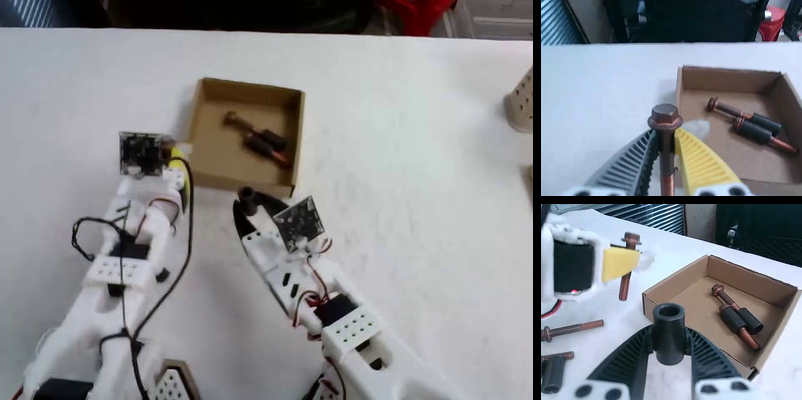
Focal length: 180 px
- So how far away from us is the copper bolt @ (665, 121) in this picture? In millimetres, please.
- 114 millimetres
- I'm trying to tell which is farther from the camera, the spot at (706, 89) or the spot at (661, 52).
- the spot at (661, 52)
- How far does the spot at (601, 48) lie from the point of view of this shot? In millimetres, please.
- 402 millimetres
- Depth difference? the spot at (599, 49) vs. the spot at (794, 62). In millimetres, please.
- 67 millimetres
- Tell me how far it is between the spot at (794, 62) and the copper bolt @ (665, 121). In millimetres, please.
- 325 millimetres
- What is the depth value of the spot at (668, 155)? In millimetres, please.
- 121 millimetres
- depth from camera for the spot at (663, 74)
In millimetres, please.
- 328 millimetres
